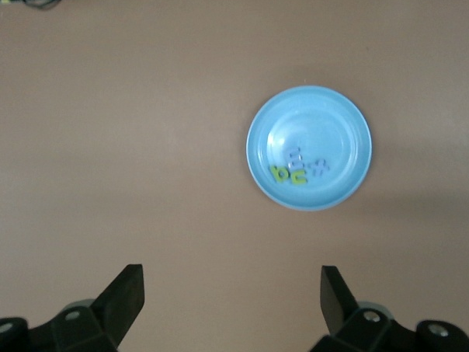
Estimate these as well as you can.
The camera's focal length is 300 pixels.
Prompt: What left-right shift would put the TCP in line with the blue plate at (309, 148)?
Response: right 0.108 metres

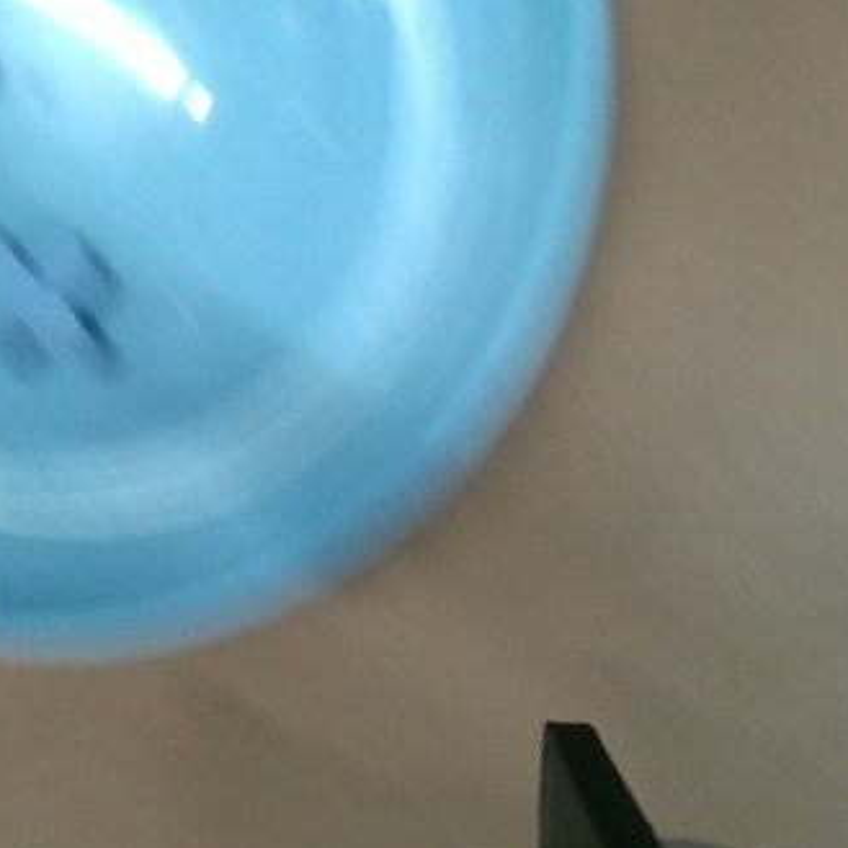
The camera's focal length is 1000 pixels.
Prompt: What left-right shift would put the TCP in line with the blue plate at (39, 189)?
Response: left 0.041 metres

